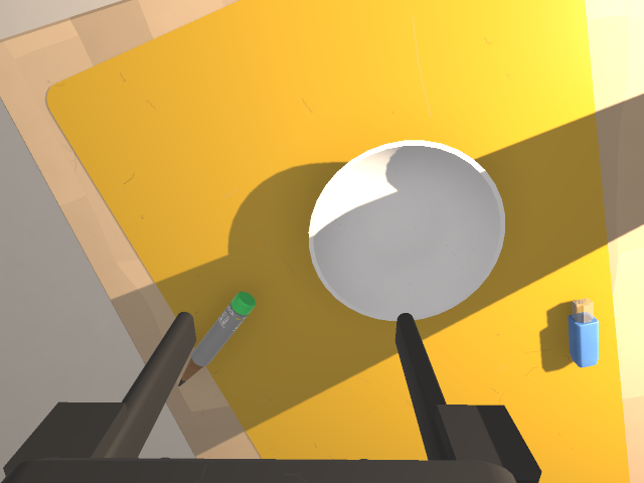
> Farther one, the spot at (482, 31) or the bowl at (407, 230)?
The bowl at (407, 230)
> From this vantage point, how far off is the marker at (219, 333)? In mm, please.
Roughly 288 mm
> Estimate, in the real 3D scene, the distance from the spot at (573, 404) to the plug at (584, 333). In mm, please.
Roughly 87 mm
